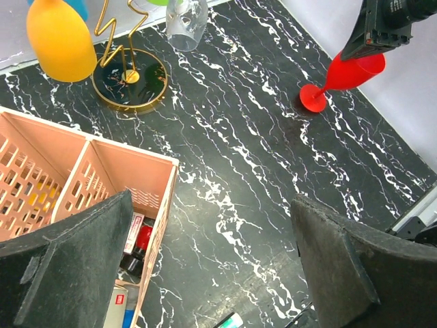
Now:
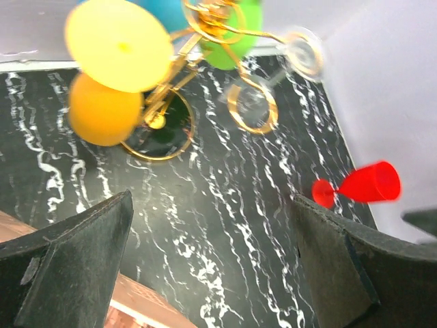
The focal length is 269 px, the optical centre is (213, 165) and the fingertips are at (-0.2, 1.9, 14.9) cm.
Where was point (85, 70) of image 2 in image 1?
out of view
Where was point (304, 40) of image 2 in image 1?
out of view
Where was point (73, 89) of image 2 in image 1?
[26, 28]
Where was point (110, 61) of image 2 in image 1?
out of view
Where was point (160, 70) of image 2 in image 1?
out of view
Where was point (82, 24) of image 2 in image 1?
out of view
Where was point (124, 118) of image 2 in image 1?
[75, 38]
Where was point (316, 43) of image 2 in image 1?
out of view
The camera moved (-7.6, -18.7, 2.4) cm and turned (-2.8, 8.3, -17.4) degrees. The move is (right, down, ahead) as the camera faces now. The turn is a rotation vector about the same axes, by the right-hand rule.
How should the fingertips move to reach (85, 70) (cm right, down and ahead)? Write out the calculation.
Match in image 1: out of view, so can't triangulate
Depth by eye ≈ 18.8 cm
Right of the camera ≈ -9.1 cm
Down from the camera ≈ -6.8 cm
Offset = (right, down, depth) - fingertips = (-9.1, -6.8, 18.8) - (-0.2, 1.9, 14.9) = (-8.9, -8.7, 3.9) cm
Would the fingertips close on that exact spot? no
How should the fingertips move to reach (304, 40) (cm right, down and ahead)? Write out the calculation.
Match in image 1: out of view, so can't triangulate
Depth by eye ≈ 29.9 cm
Right of the camera ≈ 10.2 cm
Down from the camera ≈ -14.1 cm
Offset = (right, down, depth) - fingertips = (10.2, -14.1, 29.9) - (-0.2, 1.9, 14.9) = (10.4, -16.0, 15.0) cm
Would the fingertips close on that exact spot? no
